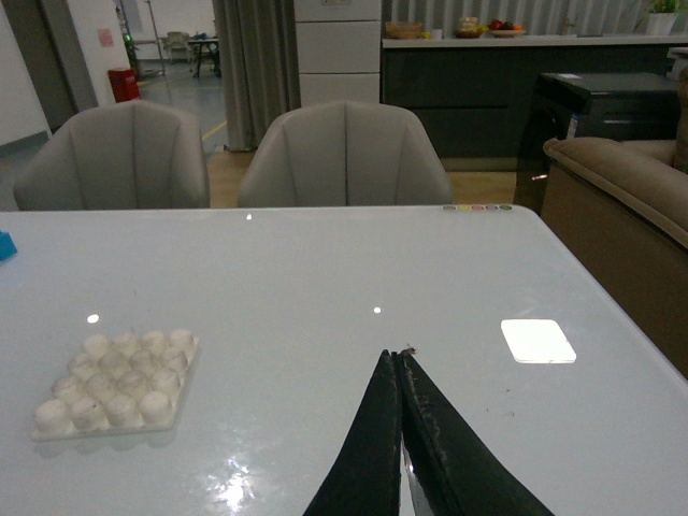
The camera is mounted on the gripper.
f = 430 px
the spot at pixel (57, 445) observed depth - 39.8 cm
the spot at pixel (393, 170) observed depth - 100.2 cm
the spot at pixel (122, 197) observed depth - 109.5 cm
the spot at pixel (140, 363) observed depth - 45.0 cm
